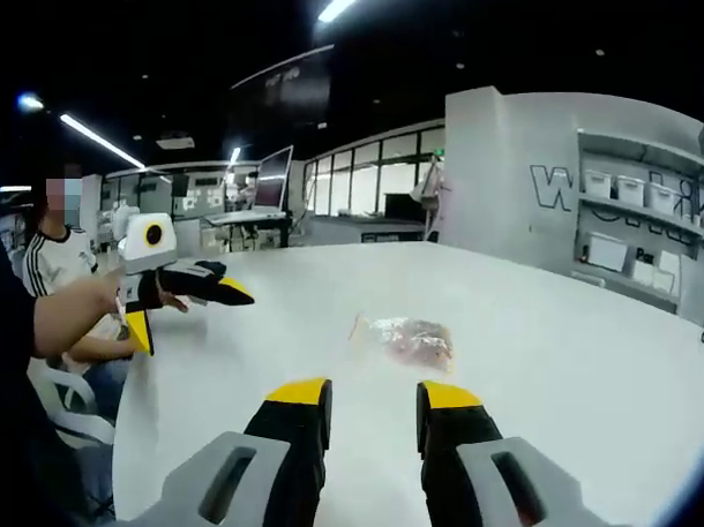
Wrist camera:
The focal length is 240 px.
Prompt: What's the depth to the bag at pixel [407, 339]? Reply in plain English.
Response: Somewhere near 0.31 m.

Prompt: What's the difference between how far pixel [315, 197] is and how far pixel [551, 197] is from the camera? Reply in plain English.
Response: 3.65 m farther.

Prompt: Which is further off, pixel [321, 120] or pixel [167, 185]? Reply in plain English.
Response: It's pixel [167, 185].

Prompt: what depth is pixel [494, 174] at
Reply in plain English.
Response: Estimated at 2.29 m.

Prompt: Estimate depth: pixel [457, 182]. Reply in plain English.
Response: It's roughly 2.66 m from the lens.

